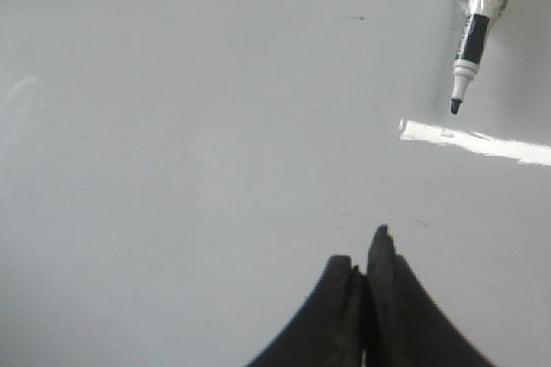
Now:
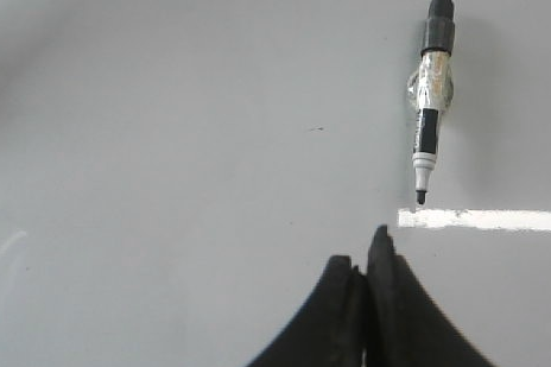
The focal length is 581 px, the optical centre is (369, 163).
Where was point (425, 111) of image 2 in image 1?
[476, 16]
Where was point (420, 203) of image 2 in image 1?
[453, 113]
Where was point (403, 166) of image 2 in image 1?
[440, 73]
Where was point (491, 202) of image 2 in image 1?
[525, 125]
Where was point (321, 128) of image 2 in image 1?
[360, 18]
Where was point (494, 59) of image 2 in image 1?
out of view
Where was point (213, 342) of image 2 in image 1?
[221, 219]
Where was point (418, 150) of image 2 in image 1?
[461, 57]
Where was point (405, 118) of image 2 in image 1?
[452, 20]
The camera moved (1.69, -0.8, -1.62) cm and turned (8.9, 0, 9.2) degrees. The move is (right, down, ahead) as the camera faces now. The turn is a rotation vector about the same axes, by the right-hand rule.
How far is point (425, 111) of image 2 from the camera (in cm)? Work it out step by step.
Match in image 1: (476, 16)
Lens distortion: small
Corrected for the turn = (476, 16) rotated by (-8.9, 0, -9.2) degrees = (456, 94)
Parallax in x = 456 - 425 = 31 px
Pixels from centre = 456 - 369 = 87 px
Depth = (focal length * move right - pixels from centre * move ahead) / parallax = (581 * 1.69 - 87 * (-1.62)) / 31 = (981.89 - (-140.94)) / 31 = 1122.83 / 31 = 36.2 cm
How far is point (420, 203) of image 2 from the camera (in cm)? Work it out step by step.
Match in image 1: (453, 113)
Lens distortion: small
Corrected for the turn = (453, 113) rotated by (-8.9, 0, -9.2) degrees = (451, 190)
Parallax in x = 451 - 420 = 31 px
Pixels from centre = 451 - 369 = 82 px
Depth = (focal length * move right - pixels from centre * move ahead) / parallax = (581 * 1.69 - 82 * (-1.62)) / 31 = (981.89 - (-132.84)) / 31 = 1114.73 / 31 = 36.0 cm
